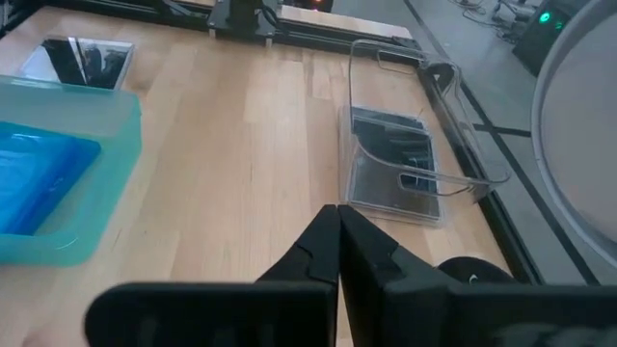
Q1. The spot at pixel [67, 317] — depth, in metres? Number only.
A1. 0.255

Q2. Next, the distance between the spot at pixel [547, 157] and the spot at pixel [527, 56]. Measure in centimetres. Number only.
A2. 359.1

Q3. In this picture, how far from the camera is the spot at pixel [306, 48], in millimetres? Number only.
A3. 623

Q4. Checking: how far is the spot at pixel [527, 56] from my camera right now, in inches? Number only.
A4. 116.0

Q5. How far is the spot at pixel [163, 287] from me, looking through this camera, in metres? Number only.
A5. 0.035

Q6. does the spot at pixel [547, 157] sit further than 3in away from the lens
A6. yes

